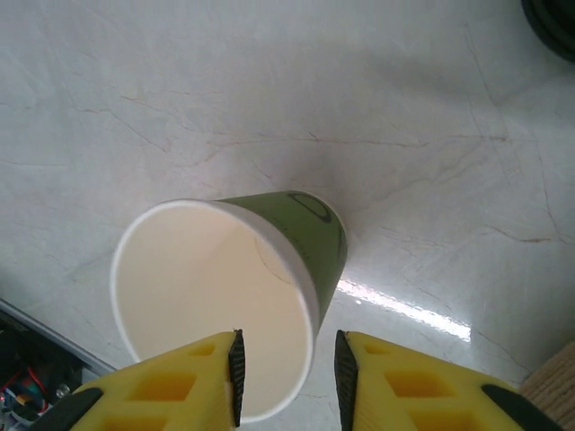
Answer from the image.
### Determine if the cup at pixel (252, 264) is positioned left of the end effector.
Yep

### By how much should the gripper move forward to bring its tips level with the cup, in millimeters?
115 mm

